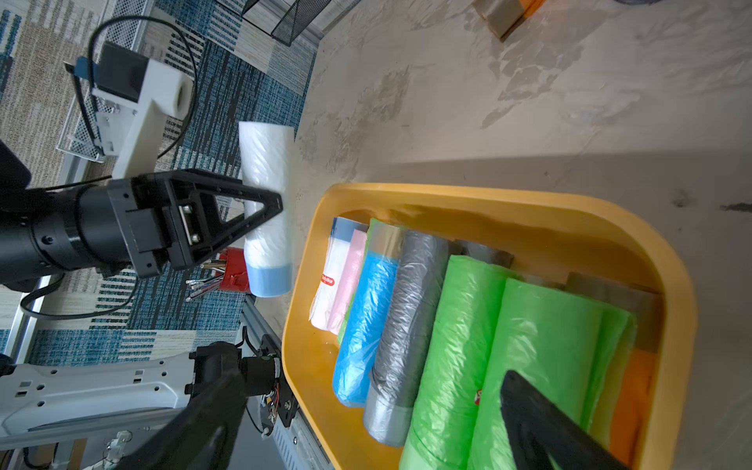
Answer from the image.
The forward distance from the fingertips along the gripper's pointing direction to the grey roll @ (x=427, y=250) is 4.3 in.
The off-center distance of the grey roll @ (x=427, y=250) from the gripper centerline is 1.6 in to the right.
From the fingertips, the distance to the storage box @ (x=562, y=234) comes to 6.6 in.
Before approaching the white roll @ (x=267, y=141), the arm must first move 3.4 in to the left and 2.2 in up.
